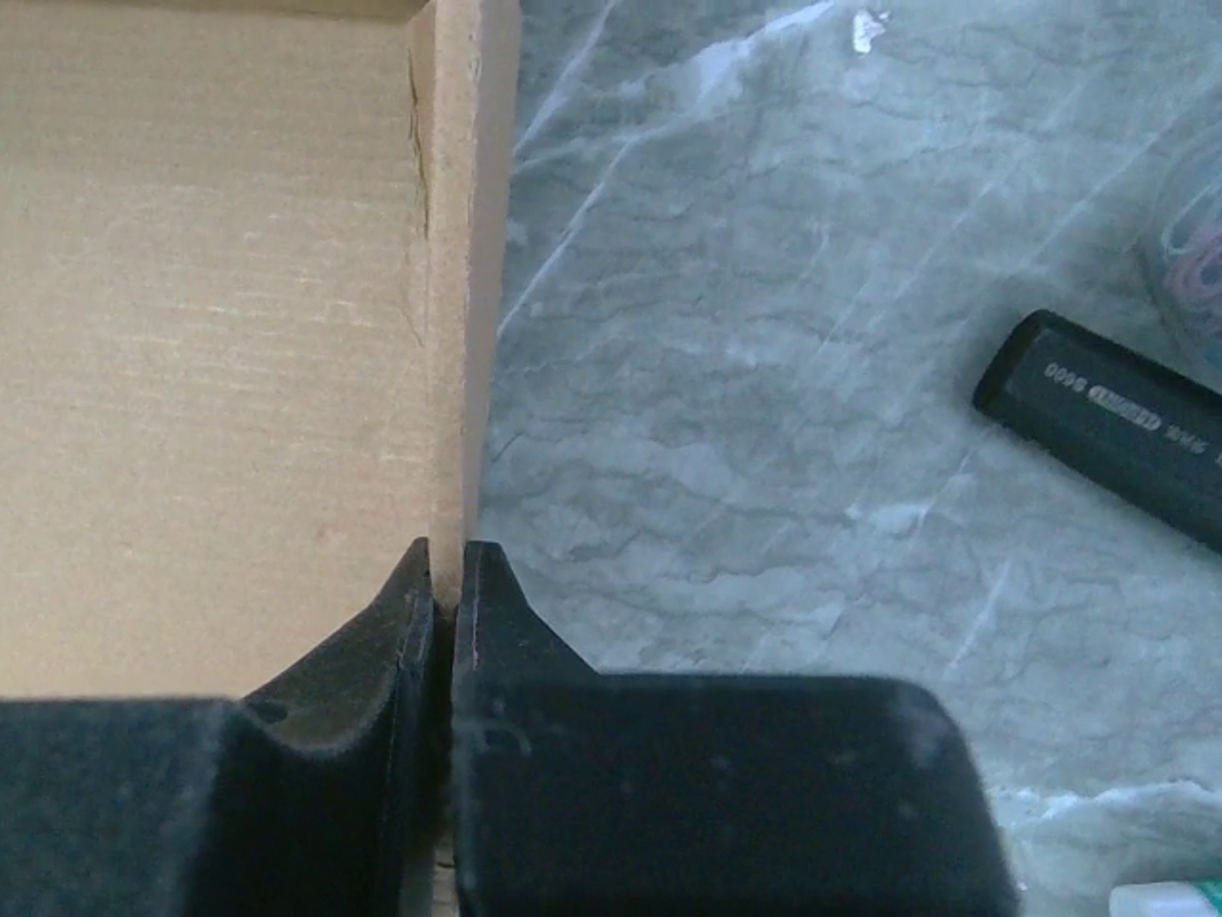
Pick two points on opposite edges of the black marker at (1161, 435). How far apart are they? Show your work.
Real size ~ 2.6 cm
Edge pixels: (1125, 499), (1193, 382)
Size in pixels = sqrt((1193 - 1125)**2 + (499 - 382)**2) = 135 px
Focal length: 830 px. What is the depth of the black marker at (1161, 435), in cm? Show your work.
Depth = focal length * real size / size in pixels = 830 * 2.6 / 135 = 16.0 cm
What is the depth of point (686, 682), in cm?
3.4
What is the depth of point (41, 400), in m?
0.185
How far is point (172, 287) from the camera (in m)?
0.178
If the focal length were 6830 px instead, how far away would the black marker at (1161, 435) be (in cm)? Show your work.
Depth = focal length * real size / size in pixels = 6830 * 2.6 / 135 = 131.5 cm
